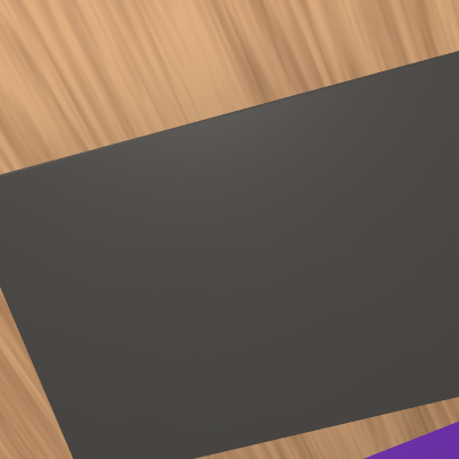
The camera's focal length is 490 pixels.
The hand-frame displacement from the fingertips to the surface at 444,197 is 7 cm to the right, 3 cm up and 9 cm forward.
Measured left/right from the fingertips, the surface at 154,433 sits 3 cm to the left.
The along-axis distance from the fingertips to the box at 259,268 works out to 9 cm.
The in-plane displacement between the gripper axis and the surface at 338,145 amounts to 3 cm to the right and 5 cm up.
The fingertips would draw level with the surface at 338,145 after a forward move of 9 cm.
